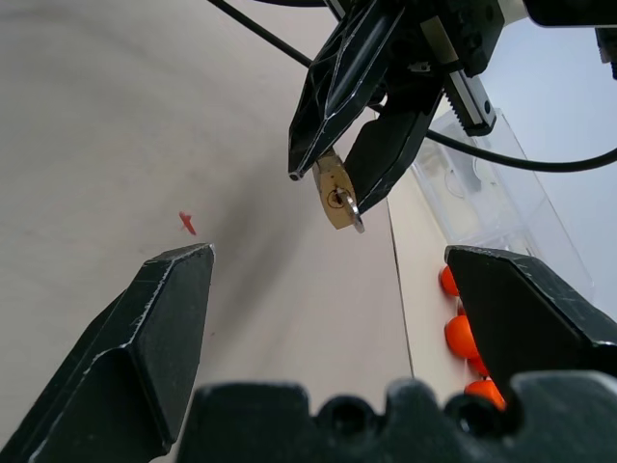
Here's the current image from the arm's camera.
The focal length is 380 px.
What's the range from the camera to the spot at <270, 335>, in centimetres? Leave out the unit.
22.9
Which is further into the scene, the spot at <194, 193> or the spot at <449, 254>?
spot at <194, 193>
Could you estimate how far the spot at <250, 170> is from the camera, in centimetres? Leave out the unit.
27.3
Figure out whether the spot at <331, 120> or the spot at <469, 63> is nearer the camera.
spot at <331, 120>
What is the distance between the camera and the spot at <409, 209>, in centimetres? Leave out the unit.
45.9
